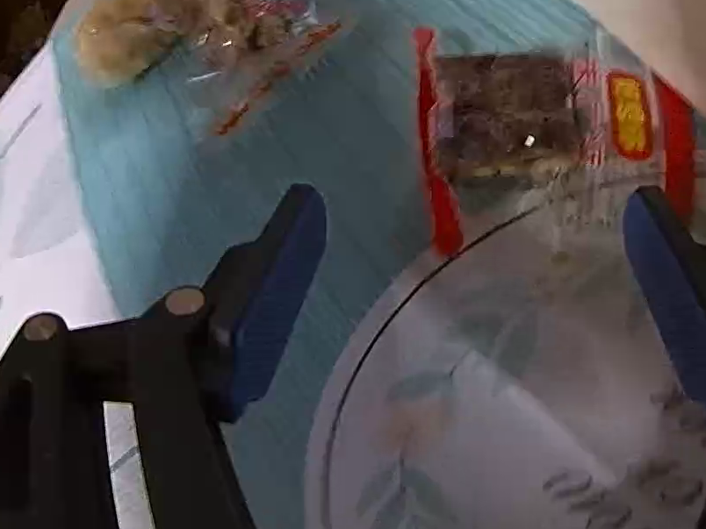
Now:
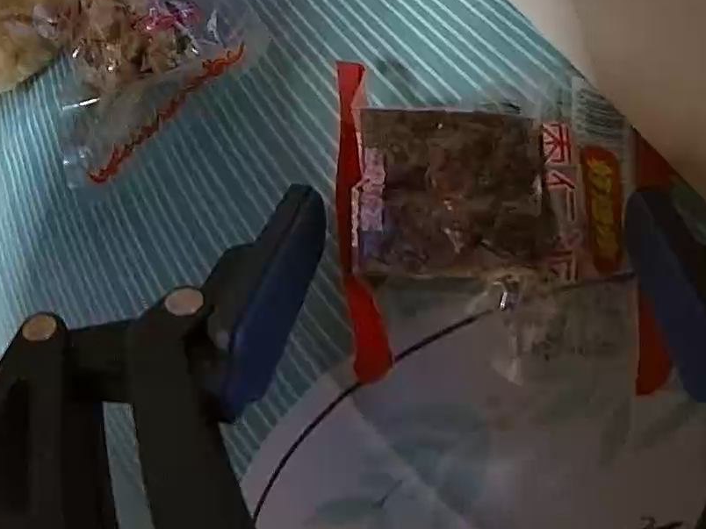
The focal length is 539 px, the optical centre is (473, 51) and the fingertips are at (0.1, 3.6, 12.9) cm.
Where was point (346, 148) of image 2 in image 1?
[423, 84]
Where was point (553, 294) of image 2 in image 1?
[586, 173]
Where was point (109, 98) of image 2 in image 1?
[229, 69]
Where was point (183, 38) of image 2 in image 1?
[288, 20]
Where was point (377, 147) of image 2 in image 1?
[446, 80]
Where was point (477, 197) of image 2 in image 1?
[523, 111]
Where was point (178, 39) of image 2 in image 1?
[284, 21]
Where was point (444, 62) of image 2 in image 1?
[495, 22]
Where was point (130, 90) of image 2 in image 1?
[246, 61]
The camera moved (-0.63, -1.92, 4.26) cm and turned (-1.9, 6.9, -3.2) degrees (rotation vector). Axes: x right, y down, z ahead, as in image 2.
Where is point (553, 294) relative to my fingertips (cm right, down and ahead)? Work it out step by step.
Match in image 1: (586, 173)
Lens distortion: too large to triangulate
Estimated depth ≈ 11.5 cm
Right of the camera ≈ 1.9 cm
Down from the camera ≈ 5.6 cm
From the fingertips = (right, down, depth) − fingertips = (1.9, 5.6, 11.5) − (0.1, 3.6, 12.9) = (1.8, 2.0, -1.4) cm
Would the fingertips close on that exact spot? maybe
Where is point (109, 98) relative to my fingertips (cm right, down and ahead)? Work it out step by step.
Match in image 1: (229, 69)
Lens distortion: too large to triangulate
Estimated depth ≈ 13.3 cm
Right of the camera ≈ -10.8 cm
Down from the camera ≈ 1.4 cm
From the fingertips = (right, down, depth) − fingertips = (-10.8, 1.4, 13.3) − (0.1, 3.6, 12.9) = (-10.9, -2.2, 0.4) cm
Would the fingertips close on that exact spot? no
